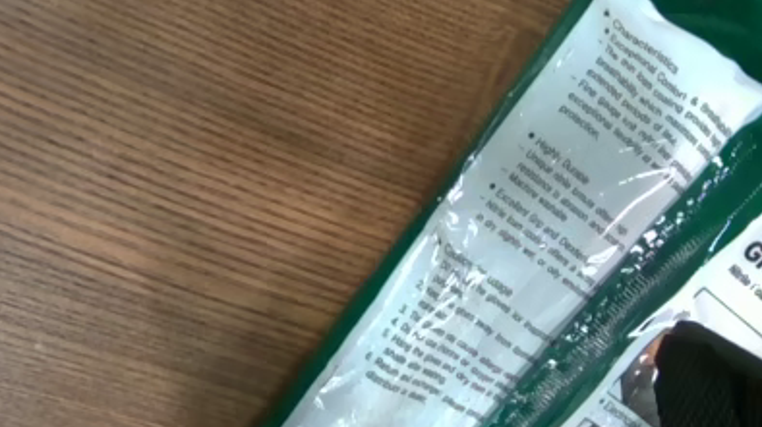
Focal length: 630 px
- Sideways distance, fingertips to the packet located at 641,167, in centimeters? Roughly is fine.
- right: 8 cm
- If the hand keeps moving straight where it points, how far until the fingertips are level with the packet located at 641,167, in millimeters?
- 65 mm
